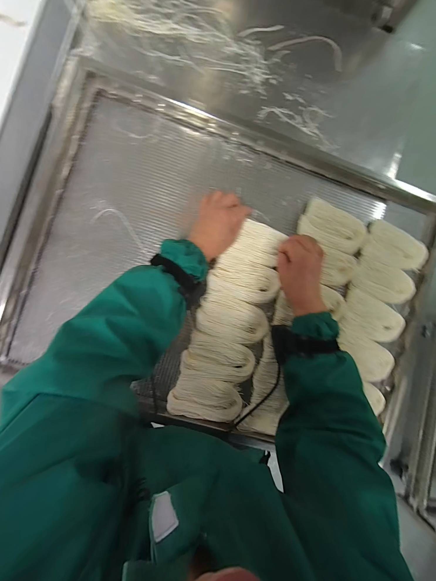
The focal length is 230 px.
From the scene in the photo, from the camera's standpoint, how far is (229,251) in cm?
44.4

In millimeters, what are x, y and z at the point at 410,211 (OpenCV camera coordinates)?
(446, -182, 528)

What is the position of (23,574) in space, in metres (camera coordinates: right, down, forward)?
(-0.104, 0.152, 0.123)

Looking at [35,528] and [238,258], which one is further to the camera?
[238,258]

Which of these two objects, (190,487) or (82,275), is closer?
(190,487)

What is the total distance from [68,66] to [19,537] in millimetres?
654

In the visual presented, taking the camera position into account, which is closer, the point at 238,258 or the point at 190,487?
the point at 190,487

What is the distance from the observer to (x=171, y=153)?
460 mm

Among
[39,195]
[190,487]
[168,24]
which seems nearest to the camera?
[190,487]

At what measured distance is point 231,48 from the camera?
0.471 meters

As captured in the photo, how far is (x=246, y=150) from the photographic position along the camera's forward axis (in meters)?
0.471

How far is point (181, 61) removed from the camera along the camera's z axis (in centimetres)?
45.7

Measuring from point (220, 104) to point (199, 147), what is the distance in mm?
100

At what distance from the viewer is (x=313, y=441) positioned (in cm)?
31.4

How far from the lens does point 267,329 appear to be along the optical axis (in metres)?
0.460

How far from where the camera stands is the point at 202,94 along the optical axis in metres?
0.465

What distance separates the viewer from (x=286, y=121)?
0.478m

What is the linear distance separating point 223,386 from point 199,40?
702 millimetres

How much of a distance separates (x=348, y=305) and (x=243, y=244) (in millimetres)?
254

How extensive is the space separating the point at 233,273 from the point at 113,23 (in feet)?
1.769

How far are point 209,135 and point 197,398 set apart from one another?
20.63 inches

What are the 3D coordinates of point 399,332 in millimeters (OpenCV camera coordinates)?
(396, 92, 498)

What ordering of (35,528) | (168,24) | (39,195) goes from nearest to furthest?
1. (35,528)
2. (39,195)
3. (168,24)
